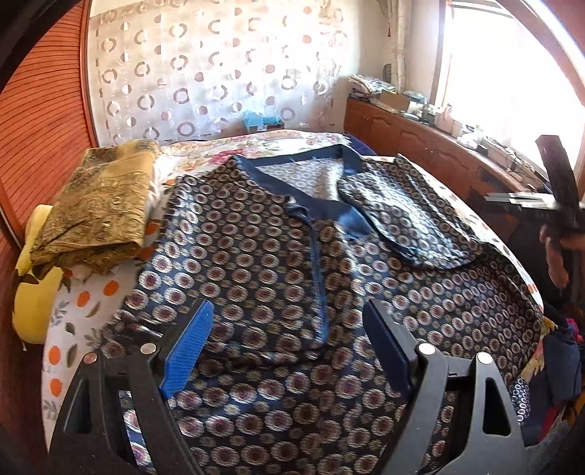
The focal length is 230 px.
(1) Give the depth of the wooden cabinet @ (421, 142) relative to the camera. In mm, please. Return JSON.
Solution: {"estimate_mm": 1319}
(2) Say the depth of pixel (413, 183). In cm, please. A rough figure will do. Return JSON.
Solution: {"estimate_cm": 35}
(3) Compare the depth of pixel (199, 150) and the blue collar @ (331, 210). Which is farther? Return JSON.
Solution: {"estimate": "pixel (199, 150)"}
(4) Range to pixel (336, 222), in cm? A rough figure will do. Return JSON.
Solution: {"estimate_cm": 24}
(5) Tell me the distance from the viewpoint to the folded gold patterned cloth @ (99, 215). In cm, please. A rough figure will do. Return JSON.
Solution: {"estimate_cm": 18}
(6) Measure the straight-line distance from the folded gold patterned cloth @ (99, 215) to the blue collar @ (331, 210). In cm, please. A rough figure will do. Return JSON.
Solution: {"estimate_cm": 27}
